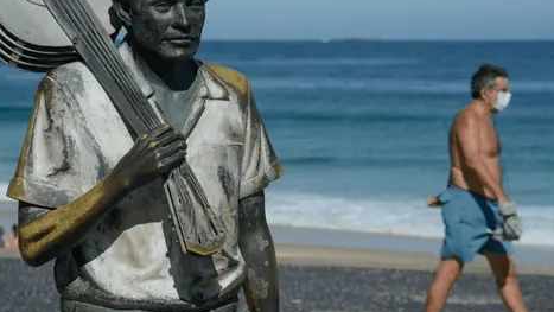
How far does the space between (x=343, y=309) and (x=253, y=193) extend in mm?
7906

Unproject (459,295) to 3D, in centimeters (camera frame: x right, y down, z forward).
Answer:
(144, 111, 1224)

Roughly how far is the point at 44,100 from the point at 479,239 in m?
6.14

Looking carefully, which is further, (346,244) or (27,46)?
(346,244)

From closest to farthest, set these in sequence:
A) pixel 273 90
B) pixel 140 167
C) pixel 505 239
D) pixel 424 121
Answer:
1. pixel 140 167
2. pixel 505 239
3. pixel 424 121
4. pixel 273 90

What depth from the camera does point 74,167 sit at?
344 centimetres

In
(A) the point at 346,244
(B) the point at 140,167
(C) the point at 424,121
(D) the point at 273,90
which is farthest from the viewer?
(D) the point at 273,90

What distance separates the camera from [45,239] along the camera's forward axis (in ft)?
11.0

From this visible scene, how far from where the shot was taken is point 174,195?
10.9 ft

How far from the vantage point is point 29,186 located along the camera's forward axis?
340 centimetres

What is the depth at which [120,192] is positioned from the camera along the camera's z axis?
3273mm

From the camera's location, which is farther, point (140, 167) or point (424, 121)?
point (424, 121)

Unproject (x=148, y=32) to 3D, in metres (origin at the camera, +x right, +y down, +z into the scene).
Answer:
(-0.29, -0.27, 3.45)

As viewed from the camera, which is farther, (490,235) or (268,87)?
(268,87)

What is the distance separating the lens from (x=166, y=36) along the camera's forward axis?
11.2 feet

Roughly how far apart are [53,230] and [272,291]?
0.65 m

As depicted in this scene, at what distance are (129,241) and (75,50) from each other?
1.49 ft

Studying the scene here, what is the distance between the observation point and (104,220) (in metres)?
3.43

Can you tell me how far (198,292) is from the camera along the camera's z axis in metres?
3.46

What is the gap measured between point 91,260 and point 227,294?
0.32 metres

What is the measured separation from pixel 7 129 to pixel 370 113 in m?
14.3

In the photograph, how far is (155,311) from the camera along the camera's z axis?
11.4 ft

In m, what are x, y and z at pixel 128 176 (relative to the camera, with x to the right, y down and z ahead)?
(-0.31, 0.04, 3.25)
